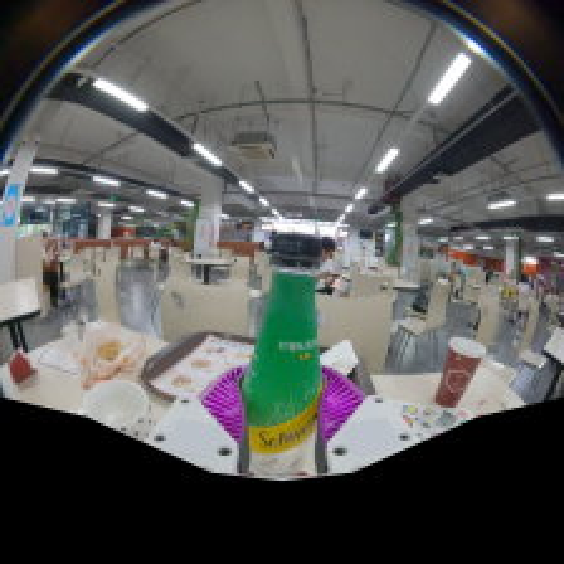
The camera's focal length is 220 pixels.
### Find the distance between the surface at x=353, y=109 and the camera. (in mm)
I'd say 2744 mm.

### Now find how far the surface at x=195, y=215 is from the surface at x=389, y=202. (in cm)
My estimate is 647.3 cm.

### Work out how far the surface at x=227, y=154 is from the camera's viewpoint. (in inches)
The depth is 189.5 in.

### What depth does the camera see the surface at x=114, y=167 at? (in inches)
The depth is 169.5 in.

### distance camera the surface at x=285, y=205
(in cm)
738.1 cm.

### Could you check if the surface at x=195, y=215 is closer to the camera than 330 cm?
No

